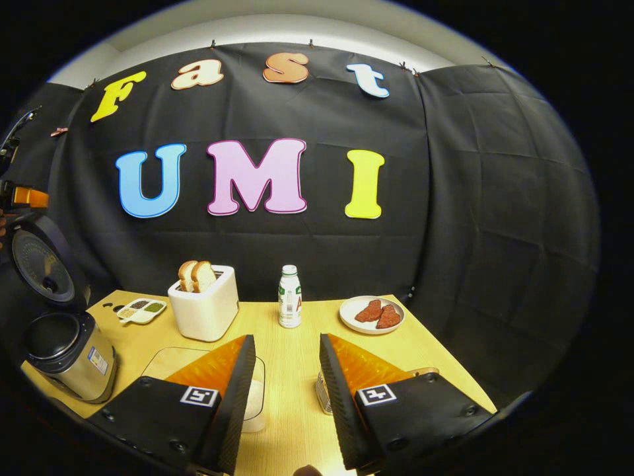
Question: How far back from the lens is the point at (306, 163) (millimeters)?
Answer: 754 mm.

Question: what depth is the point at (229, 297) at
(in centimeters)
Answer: 54.6 cm.

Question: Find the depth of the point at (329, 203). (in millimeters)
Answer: 803 mm.

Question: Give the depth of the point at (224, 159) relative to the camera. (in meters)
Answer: 0.673 m.

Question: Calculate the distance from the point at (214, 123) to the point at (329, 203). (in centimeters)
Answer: 58.1 cm.

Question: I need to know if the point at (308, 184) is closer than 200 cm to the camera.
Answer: Yep.

